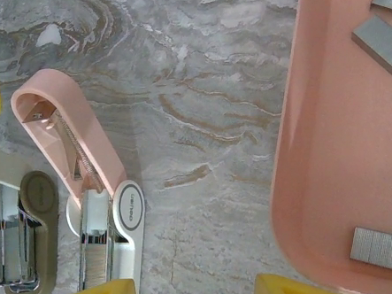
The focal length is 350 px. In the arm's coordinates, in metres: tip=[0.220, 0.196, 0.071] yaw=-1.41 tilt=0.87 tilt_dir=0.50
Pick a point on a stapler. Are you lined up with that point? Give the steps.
Stapler: pixel (67, 135)
Where the gripper would land if lowered vertically: (245, 291)
Gap right in the image ≈ -0.058 m
Gap up in the image ≈ 0.061 m
Image right, in the arm's axes = (cos(yaw), sin(yaw)) = (cos(-1.41), sin(-1.41)) = (0.160, -0.987)
Image up, in the arm's axes = (-sin(yaw), cos(yaw)) = (0.987, 0.160)
Move = gap right * image right + gap up * image up = -0.058 * (0.160, -0.987) + 0.061 * (0.987, 0.160) = (0.051, 0.067) m
Target = tip + move = (0.220, 0.196) + (0.051, 0.067) = (0.271, 0.263) m
Distance to move = sqrt(0.051^2 + 0.067^2) = 0.084 m
Lined up (within 0.02 m)? 0.084 >= 0.02, so no
